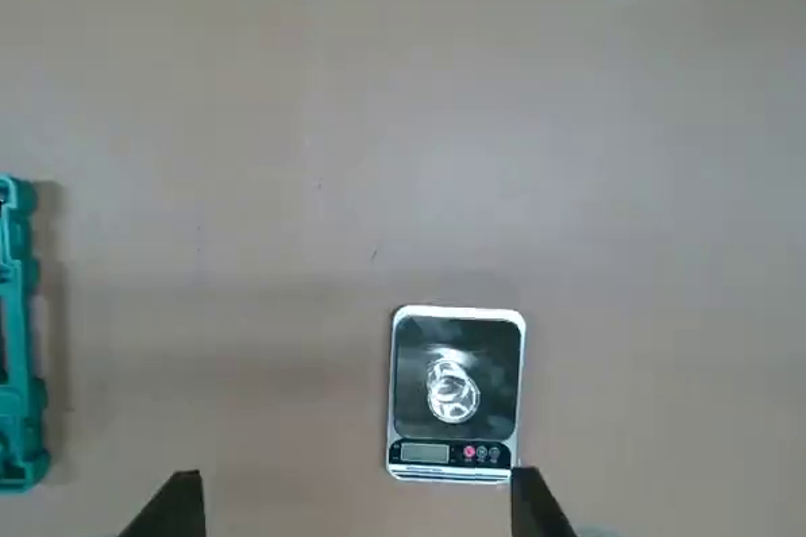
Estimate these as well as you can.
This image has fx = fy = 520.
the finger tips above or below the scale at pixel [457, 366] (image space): below
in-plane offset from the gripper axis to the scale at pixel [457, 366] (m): 0.080 to the right / 0.079 down
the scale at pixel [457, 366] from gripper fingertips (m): 0.429
